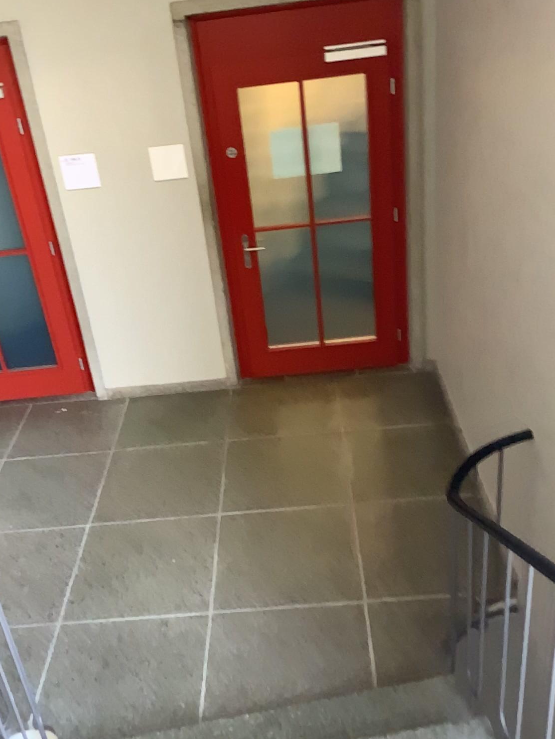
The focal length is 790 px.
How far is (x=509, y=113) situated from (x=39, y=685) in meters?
3.05

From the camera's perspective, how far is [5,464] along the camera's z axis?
4.96 meters

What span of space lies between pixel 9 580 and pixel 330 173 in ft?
9.64

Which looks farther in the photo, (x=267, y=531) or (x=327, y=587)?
(x=267, y=531)

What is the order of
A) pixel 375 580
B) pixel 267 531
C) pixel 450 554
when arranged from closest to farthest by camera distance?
1. pixel 450 554
2. pixel 375 580
3. pixel 267 531

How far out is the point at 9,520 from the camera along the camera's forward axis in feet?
14.6

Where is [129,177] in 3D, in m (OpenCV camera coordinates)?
(-0.90, -1.17, 4.76)

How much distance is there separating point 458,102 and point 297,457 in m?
2.19

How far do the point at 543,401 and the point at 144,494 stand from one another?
2.47 m

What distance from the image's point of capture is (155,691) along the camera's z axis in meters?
3.39

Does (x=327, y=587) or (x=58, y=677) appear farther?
(x=327, y=587)

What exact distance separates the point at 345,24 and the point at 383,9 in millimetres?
217

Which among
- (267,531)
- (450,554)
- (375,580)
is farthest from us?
(267,531)

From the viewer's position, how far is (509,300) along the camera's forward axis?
3.26m

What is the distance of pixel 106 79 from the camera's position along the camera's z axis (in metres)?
4.44

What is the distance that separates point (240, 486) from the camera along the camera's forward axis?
4569mm

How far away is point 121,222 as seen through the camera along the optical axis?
4.89 meters

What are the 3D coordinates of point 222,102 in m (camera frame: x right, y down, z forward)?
(-0.32, -1.56, 4.58)

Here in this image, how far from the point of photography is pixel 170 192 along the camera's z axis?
15.7ft

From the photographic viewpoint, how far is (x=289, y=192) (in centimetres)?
490

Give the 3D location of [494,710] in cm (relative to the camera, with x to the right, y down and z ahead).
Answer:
(79, 124, 295)

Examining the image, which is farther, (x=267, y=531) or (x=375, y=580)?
(x=267, y=531)

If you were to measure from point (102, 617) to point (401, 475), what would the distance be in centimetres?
177
